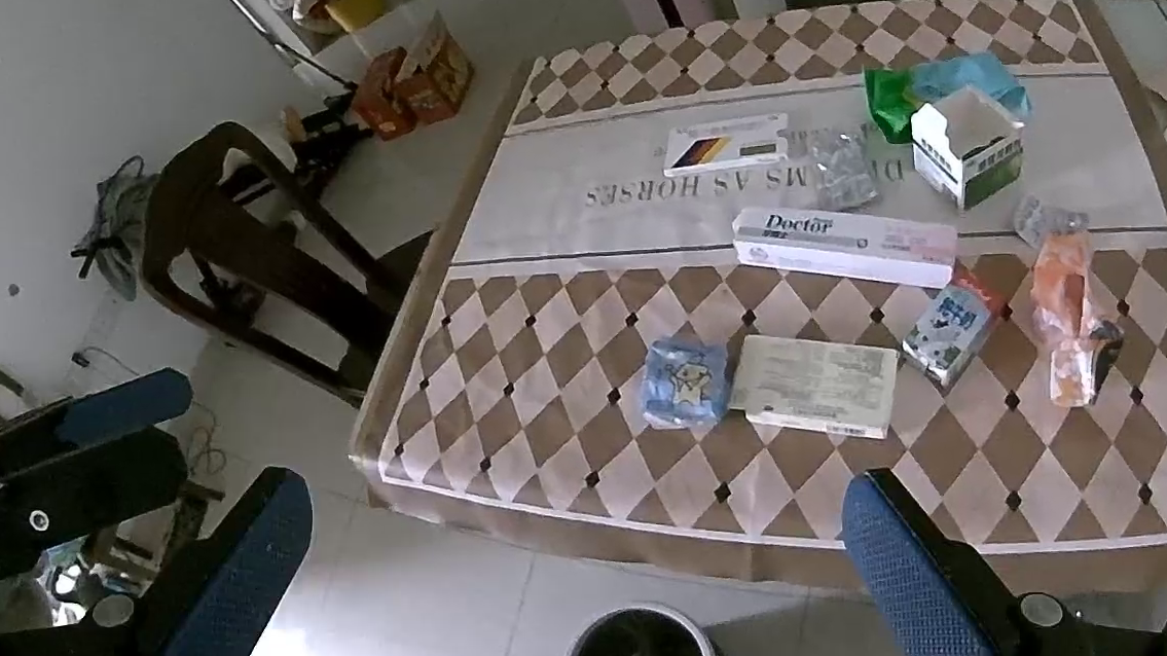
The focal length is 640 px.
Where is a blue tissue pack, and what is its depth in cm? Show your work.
Pixel: (686, 383)
Opposite edges: (643, 379), (731, 386)
Span in pixels = sqrt((731 - 643)^2 + (386 - 379)^2) = 88 px
True span: about 7.7 cm
Distance = focal length * true span / span in pixels = 640 * 7.7 / 88 = 56.0 cm
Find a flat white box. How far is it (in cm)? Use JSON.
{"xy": [819, 388], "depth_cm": 48.8}
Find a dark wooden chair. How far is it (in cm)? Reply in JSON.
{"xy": [254, 252], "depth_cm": 111.8}
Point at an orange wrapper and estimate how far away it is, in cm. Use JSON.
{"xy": [1066, 329], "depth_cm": 38.6}
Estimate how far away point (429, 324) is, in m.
0.74
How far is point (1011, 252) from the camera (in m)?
0.48
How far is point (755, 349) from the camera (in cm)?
53.4
